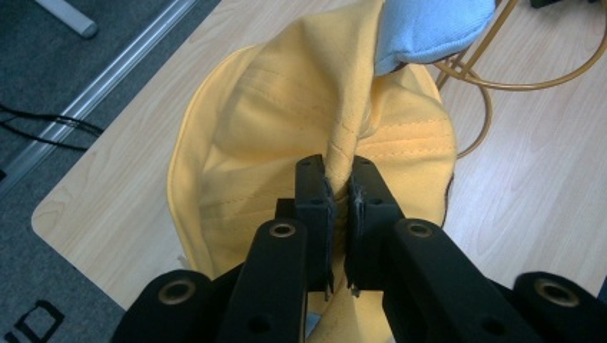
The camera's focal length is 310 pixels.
Report the depth value at the spot at (55, 289). (Unit: millimeters) 951 millimetres
Find out if the spot at (229, 45) is farther than 300 millimetres from the camera
Return a boolean. true
How far off is the spot at (15, 185) from whoever took this picture? (Unit: millimeters) 1045 millimetres
Judging by depth only, is the spot at (56, 246) nearer to the viewer than the spot at (437, 125)? Return a boolean. false
Which is closer to where the photo was taken from, the spot at (37, 110) or the spot at (435, 107)? the spot at (435, 107)
